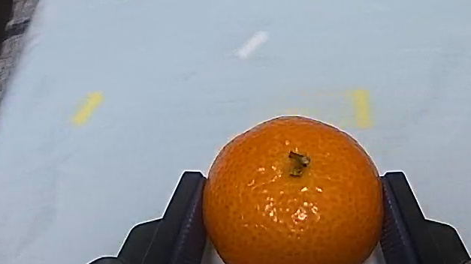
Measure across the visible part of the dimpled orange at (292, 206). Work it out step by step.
Real span ~ 4.3 cm
Opposite edges: (223, 262), (364, 150)
Span in pixels = sqrt((364 - 223)**2 + (262 - 150)**2) = 180 px
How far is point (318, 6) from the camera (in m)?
0.189
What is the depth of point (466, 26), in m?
0.184
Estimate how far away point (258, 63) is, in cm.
17.1
